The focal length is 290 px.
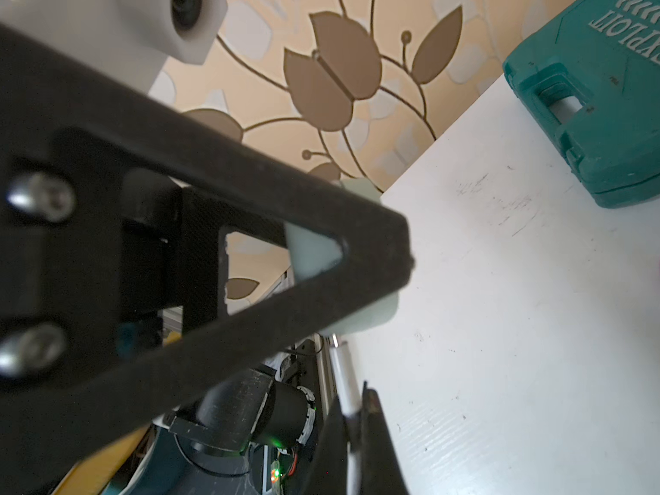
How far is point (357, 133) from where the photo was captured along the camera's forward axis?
1.626 feet

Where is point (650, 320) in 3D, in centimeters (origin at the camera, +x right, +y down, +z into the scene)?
(21.1, 4.5, 17.6)

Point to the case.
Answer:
(369,317)

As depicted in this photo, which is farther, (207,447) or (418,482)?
(207,447)

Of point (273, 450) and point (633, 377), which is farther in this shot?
point (273, 450)

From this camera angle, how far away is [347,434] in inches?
3.04

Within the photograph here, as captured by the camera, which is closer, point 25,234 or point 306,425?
point 25,234

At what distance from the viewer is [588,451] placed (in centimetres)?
17.1

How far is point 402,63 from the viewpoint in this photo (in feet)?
1.459

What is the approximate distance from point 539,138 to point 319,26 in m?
0.323

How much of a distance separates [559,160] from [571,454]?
9.57 inches

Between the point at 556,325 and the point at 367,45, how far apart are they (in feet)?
1.372

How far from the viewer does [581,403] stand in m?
0.183

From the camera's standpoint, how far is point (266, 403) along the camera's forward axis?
30.5 centimetres

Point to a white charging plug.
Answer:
(339, 355)

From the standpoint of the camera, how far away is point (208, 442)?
0.914 feet

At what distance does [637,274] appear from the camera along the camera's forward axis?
0.192 m

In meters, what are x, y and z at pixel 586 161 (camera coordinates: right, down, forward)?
(0.202, -0.063, 0.214)

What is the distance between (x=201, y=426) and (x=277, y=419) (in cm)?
7.3
